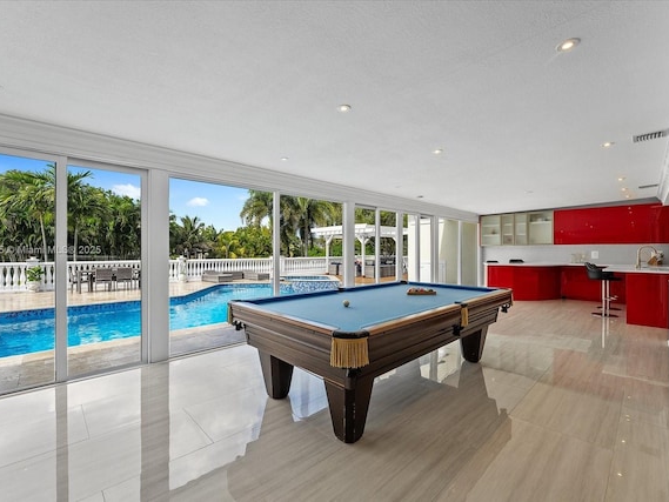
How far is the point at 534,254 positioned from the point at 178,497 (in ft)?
32.9

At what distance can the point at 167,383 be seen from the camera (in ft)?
10.3

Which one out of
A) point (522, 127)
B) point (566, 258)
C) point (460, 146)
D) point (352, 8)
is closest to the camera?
point (352, 8)

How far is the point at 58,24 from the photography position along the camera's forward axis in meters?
1.67

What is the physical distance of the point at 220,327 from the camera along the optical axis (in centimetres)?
527

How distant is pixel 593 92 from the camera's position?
2471 mm

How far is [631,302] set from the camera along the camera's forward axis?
559cm

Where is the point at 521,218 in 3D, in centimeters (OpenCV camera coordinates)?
(523, -92, 933)

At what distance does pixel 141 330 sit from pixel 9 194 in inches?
71.6

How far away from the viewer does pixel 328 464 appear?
1.97 m

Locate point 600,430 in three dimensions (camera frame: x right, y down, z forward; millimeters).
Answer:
(1866, 1266, 2353)

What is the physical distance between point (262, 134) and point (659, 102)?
11.0ft

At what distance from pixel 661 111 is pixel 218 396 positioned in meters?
4.46

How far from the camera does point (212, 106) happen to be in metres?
2.66

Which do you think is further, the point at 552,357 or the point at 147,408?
the point at 552,357

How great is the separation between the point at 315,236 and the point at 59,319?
5.21 m

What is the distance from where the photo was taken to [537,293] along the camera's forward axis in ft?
26.4

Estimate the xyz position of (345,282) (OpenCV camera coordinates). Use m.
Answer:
(0.19, 0.60, 6.20)

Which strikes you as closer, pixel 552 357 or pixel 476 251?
pixel 552 357

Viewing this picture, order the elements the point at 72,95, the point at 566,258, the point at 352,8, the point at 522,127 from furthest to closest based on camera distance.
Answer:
the point at 566,258 > the point at 522,127 > the point at 72,95 > the point at 352,8

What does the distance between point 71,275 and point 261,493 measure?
302 centimetres

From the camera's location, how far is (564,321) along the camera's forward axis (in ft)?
19.1

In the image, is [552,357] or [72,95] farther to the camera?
[552,357]
